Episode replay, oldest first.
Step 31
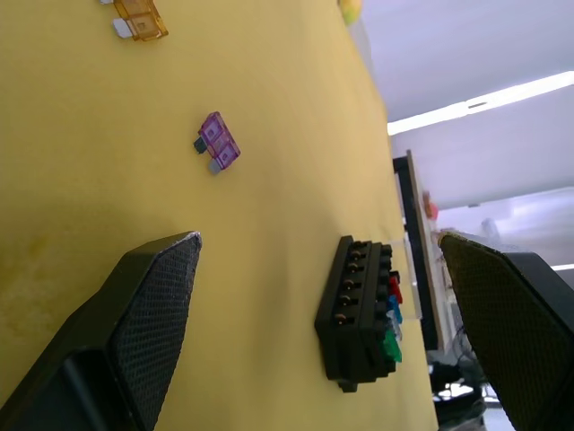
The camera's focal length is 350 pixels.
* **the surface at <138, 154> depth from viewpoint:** 9.4 centimeters
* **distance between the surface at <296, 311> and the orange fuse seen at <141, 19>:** 12.7 centimeters
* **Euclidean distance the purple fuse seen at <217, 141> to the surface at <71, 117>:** 5.2 centimeters
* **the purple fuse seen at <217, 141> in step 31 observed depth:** 12.5 centimeters
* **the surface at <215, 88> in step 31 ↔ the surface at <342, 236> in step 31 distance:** 15.1 centimeters
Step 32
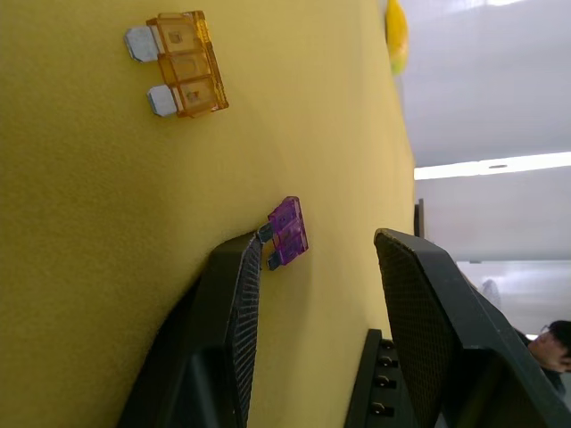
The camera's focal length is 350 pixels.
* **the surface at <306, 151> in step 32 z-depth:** 13.0 centimeters
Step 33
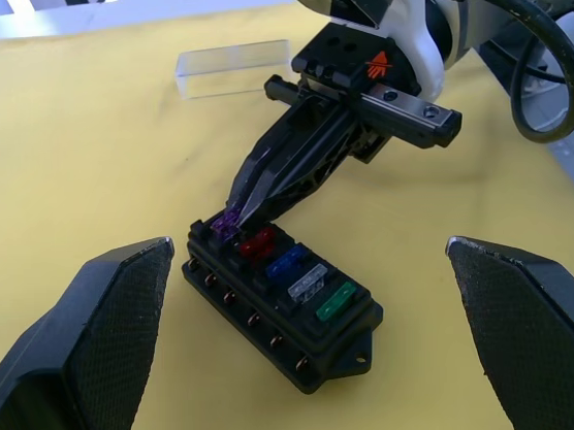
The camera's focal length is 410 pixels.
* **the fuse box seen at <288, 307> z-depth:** 16.5 centimeters
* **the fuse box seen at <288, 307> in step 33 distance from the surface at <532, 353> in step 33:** 10.3 centimeters
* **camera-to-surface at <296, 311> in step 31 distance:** 16.3 centimeters
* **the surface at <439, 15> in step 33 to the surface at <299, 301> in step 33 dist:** 13.9 centimeters
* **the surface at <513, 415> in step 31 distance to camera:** 6.9 centimeters
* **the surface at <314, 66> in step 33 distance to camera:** 18.2 centimeters
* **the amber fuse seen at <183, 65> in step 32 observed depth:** 6.7 centimeters
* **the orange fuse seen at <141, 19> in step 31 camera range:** 10.2 centimeters
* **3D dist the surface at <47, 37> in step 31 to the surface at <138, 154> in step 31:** 3.2 centimeters
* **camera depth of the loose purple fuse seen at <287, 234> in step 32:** 10.1 centimeters
